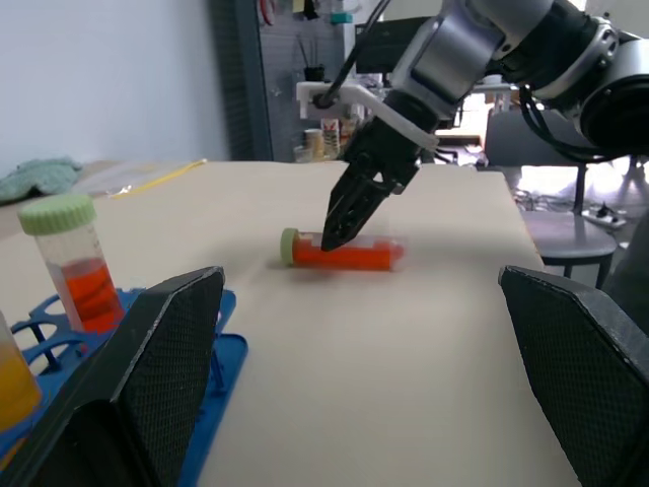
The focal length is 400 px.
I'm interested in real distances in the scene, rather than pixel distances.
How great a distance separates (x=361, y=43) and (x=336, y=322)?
0.650 ft

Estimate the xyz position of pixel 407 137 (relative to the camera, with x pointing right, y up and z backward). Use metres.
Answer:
(0.061, 0.080, -0.303)

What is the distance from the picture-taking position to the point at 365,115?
0.331 metres

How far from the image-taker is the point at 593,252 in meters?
1.001

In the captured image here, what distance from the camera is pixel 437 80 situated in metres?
0.288

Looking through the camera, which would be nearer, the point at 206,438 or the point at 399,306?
the point at 206,438

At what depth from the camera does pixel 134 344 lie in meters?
0.063

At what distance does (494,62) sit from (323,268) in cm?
22.2

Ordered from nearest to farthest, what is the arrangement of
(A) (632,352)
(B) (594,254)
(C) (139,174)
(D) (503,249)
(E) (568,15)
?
(A) (632,352), (E) (568,15), (D) (503,249), (C) (139,174), (B) (594,254)

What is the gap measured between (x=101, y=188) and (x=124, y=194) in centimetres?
4.7

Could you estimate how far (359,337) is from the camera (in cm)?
28.2

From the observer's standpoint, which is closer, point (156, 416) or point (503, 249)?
point (156, 416)

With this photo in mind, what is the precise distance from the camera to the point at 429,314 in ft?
0.996

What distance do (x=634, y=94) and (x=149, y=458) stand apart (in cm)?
35.7

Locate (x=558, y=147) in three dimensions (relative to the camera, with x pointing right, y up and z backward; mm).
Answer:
(200, 83, -344)

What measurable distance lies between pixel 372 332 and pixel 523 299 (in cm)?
20.3

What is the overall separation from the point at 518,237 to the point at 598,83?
16.5 cm

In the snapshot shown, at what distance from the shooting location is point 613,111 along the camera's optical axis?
0.957 ft

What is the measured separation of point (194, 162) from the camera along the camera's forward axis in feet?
2.615

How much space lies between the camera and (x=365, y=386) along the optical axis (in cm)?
24.1

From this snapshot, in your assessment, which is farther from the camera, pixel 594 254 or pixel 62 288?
pixel 594 254

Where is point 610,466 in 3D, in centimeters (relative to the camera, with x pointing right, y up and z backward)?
(4.5, -3.5, -6.3)

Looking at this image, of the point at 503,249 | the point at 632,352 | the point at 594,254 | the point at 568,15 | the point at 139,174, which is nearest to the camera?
the point at 632,352
